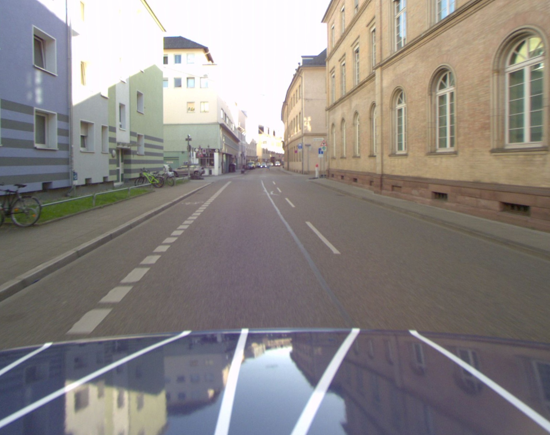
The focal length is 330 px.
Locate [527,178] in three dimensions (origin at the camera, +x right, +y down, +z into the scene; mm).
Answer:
(5699, -948, 7993)

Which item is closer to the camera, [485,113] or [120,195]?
[485,113]

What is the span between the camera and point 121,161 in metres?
18.1

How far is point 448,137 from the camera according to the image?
1089 cm

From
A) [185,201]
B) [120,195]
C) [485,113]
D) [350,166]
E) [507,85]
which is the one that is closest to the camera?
[507,85]

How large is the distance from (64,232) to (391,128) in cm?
1272

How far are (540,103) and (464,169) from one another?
245 cm

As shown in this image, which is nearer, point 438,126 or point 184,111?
point 438,126

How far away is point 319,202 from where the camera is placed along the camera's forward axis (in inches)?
559

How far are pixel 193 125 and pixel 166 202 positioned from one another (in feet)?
90.1

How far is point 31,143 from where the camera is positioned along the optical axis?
32.1 feet

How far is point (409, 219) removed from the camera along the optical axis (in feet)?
34.9

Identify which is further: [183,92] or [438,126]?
[183,92]

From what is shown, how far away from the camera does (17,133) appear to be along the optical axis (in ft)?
30.0

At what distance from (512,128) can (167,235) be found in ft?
29.4

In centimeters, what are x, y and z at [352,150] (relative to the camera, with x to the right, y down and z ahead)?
(479, -433, 2100)

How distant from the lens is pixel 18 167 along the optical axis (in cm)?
933

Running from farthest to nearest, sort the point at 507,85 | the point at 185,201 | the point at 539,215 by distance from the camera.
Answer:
the point at 185,201 > the point at 507,85 > the point at 539,215

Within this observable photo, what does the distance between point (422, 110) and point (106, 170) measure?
14067 mm

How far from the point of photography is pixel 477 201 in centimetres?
950

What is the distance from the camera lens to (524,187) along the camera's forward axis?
320 inches

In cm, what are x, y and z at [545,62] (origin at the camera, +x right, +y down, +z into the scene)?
(574, -333, 712)

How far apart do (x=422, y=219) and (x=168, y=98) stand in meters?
35.3
